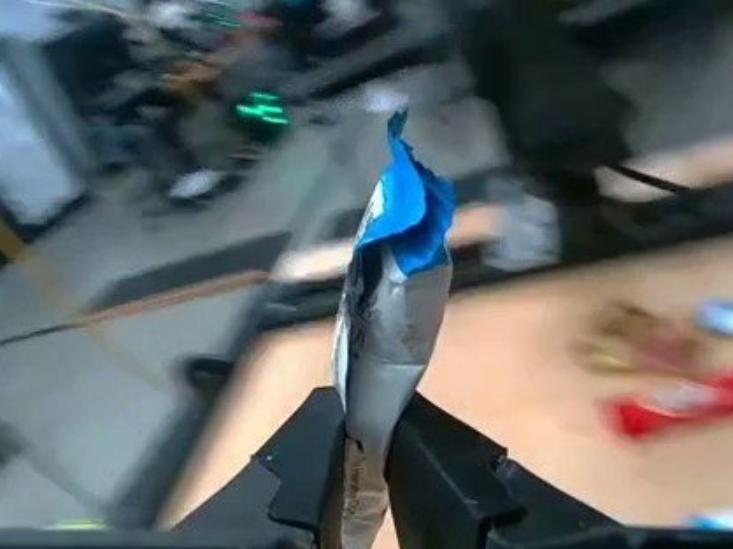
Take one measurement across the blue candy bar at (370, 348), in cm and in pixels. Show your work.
Physical span ~ 1.6 cm
Opposite edges: (335, 341), (427, 361)
Span in the image = sqrt((427 - 335)**2 + (361 - 341)**2) = 94 px
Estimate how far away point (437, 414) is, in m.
0.090
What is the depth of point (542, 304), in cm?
49.8
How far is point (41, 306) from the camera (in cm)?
433.3
